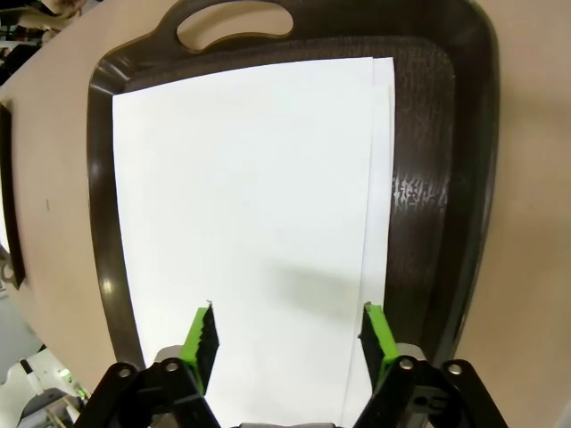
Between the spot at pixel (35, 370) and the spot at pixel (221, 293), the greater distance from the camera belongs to the spot at pixel (35, 370).
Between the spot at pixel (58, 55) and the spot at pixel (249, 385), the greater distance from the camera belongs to the spot at pixel (58, 55).
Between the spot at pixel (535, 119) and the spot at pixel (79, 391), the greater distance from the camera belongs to the spot at pixel (79, 391).
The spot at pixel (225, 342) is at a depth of 22.6 centimetres.
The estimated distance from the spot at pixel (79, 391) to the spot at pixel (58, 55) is 92.1 centimetres.
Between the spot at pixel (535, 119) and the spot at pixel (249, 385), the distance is 25.2 centimetres.
